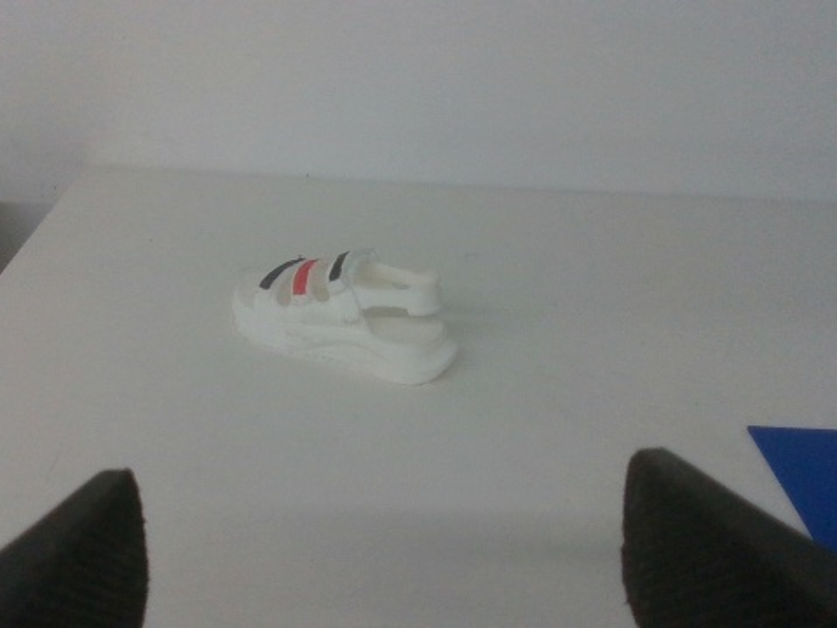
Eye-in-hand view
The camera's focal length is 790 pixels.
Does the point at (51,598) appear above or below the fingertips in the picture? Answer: below
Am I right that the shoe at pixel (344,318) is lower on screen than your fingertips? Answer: no
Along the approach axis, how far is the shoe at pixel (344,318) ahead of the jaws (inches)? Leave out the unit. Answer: 10.6
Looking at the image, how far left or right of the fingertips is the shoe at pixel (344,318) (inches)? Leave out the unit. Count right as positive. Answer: -0.5
